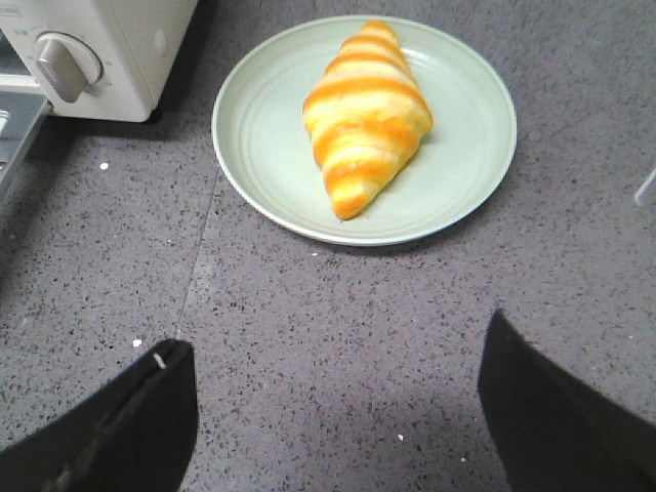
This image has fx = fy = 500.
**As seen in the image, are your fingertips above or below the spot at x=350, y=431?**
Above

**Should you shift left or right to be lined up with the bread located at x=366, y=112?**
Right

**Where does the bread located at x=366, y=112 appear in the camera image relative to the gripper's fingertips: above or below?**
Above

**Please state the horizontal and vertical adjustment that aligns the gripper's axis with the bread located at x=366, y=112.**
Right by 0.021 m and up by 0.033 m

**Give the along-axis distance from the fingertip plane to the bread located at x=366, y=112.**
0.214 m

